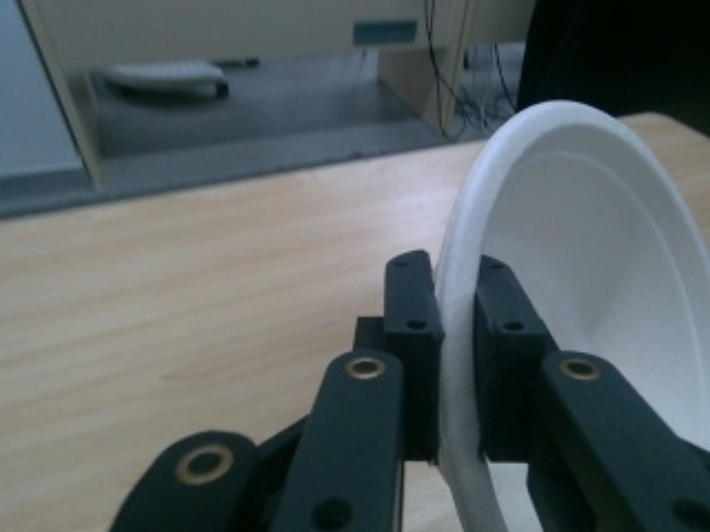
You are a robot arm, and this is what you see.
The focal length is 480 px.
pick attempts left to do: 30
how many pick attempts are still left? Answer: there are 30 pick attempts left.
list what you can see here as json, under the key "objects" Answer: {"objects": ["black gripper", "white bowl", "wooden table", "cables", "grey floor"]}
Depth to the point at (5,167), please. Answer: About 1364 mm
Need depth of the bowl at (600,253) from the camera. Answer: About 176 mm
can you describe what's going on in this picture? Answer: a black two-fingered gripper is pinching the rim of a white bowl, which is tilted on its side. behind it is a light wood table top, and past that there's a grey floor with some loose cables.
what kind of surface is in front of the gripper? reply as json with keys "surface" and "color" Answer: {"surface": "wooden table top", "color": "light tan"}
